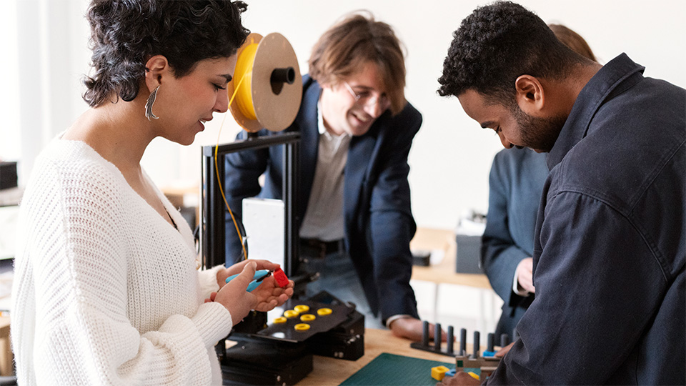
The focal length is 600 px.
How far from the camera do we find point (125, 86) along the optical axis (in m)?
0.97

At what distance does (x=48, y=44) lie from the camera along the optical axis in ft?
11.8

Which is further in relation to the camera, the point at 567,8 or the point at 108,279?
the point at 567,8

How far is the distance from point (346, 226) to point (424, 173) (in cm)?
160

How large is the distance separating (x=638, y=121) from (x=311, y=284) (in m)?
1.47

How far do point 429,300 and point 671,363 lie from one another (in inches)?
114

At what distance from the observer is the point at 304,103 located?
2.08m

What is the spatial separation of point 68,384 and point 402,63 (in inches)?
56.4

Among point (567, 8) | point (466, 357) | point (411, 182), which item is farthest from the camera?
point (411, 182)

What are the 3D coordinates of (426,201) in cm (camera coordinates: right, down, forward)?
(51, 5, 364)

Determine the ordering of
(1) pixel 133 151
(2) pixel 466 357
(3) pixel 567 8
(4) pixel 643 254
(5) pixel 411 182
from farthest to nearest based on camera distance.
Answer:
1. (5) pixel 411 182
2. (3) pixel 567 8
3. (2) pixel 466 357
4. (1) pixel 133 151
5. (4) pixel 643 254

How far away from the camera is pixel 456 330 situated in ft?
11.6

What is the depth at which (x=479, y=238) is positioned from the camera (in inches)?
101

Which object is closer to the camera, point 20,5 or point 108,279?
point 108,279

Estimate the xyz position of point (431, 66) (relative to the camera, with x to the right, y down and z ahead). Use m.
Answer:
(0.52, -0.74, 3.50)

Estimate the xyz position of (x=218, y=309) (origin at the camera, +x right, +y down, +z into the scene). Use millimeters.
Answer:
(-223, 209, 1069)

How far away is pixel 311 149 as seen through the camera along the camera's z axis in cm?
207

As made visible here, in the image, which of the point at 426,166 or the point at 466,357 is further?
the point at 426,166

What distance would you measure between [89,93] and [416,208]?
2.79 m

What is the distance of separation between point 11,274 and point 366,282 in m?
1.23

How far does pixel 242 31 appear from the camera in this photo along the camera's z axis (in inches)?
42.2

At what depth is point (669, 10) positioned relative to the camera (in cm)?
286

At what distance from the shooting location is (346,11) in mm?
3539
